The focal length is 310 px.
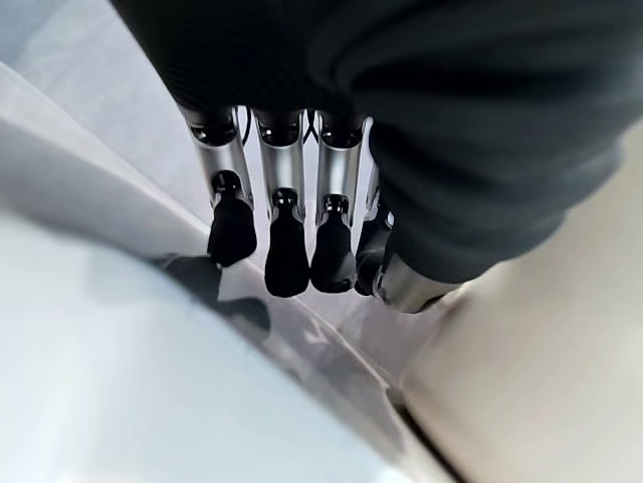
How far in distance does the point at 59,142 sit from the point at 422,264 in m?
0.17

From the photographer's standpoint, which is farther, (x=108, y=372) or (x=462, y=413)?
(x=462, y=413)

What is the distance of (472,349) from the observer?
0.485ft

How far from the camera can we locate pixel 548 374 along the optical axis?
0.460 ft

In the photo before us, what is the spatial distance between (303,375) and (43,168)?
4.68 inches

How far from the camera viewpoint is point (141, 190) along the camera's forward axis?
166 millimetres

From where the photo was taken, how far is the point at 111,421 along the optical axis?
6.2cm

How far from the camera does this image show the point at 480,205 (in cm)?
6.4

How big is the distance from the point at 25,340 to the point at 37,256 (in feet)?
0.08

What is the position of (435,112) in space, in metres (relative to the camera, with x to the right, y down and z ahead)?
(0.018, -0.025, 0.053)

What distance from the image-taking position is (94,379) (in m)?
0.07

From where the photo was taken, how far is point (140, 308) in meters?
0.09

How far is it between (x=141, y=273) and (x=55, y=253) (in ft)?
0.07

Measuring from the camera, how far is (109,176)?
14.8 cm

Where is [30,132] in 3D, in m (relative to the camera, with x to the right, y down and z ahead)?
(-0.130, -0.056, 0.136)

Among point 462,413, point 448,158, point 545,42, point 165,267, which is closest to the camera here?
point 545,42

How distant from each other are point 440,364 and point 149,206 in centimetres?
15.5

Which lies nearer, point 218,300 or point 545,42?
point 545,42

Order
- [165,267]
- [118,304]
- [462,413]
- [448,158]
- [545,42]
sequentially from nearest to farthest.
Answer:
1. [545,42]
2. [448,158]
3. [118,304]
4. [165,267]
5. [462,413]

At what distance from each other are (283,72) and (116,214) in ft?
0.30

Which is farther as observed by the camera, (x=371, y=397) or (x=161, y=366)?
(x=371, y=397)

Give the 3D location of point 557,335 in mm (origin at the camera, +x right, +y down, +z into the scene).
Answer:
(106, 35, 147)

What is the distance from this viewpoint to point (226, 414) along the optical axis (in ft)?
0.26
